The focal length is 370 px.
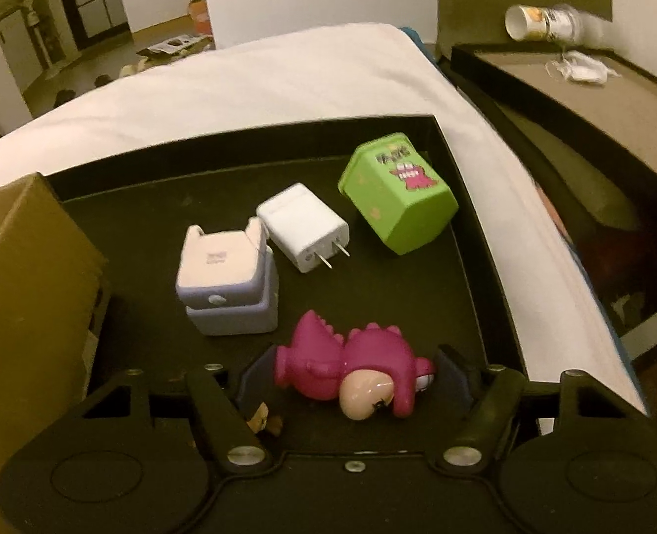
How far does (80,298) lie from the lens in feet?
0.55

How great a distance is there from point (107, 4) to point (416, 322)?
3.52 meters

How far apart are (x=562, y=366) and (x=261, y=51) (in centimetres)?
48.1

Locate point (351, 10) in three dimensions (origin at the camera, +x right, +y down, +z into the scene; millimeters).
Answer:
(76, -1032, 1225)

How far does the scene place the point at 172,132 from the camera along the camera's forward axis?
332mm

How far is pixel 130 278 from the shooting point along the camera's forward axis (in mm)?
229

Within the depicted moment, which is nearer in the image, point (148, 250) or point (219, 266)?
point (219, 266)

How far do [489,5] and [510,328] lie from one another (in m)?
0.59

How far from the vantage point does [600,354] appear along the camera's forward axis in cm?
15.5

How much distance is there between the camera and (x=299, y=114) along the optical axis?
0.32 m

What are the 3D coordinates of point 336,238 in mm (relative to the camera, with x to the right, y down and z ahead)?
(5, -17, 215)

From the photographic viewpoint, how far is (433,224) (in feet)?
0.68

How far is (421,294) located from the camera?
0.659 ft

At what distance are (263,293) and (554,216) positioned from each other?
20.5 cm

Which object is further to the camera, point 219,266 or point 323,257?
point 323,257

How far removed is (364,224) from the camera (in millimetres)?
235

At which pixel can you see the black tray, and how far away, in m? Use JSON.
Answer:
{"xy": [464, 252], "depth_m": 0.206}

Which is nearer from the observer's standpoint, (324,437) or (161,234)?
(324,437)
